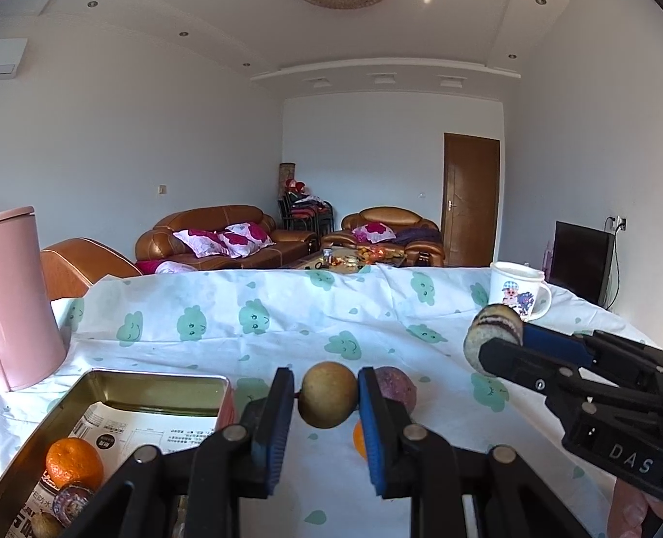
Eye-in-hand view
* **depth at point <421, 223> (m):** 3.95
* **front-most of point <233, 262>, point <195, 504>:** point <195, 504>
* **point <449, 433> vs point <429, 387> farther:** point <429, 387>
